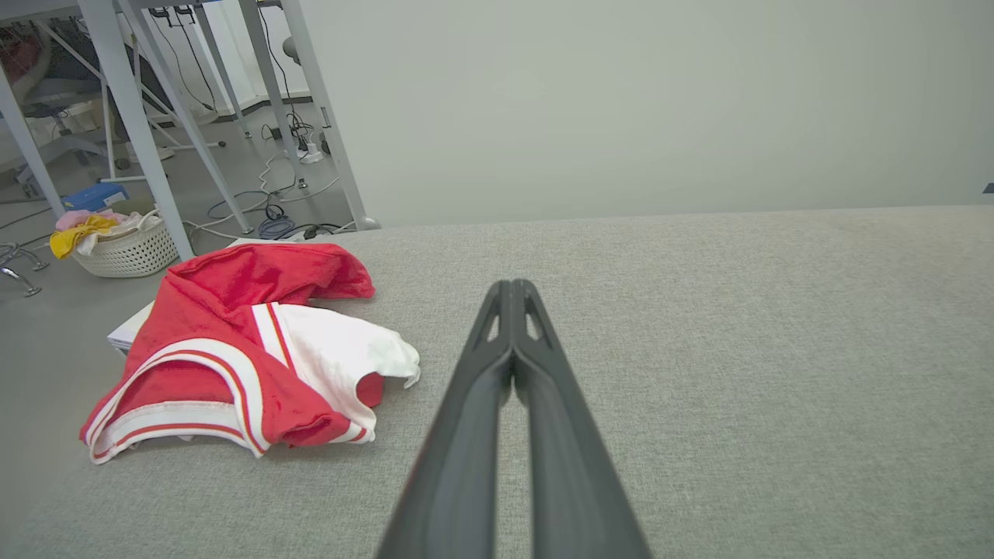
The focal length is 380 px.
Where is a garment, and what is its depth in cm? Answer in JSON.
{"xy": [234, 350], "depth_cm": 25.8}
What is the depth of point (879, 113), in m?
0.548
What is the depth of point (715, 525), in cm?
18.9
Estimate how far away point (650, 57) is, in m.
0.535
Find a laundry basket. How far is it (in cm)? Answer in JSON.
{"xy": [128, 248], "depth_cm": 102.0}
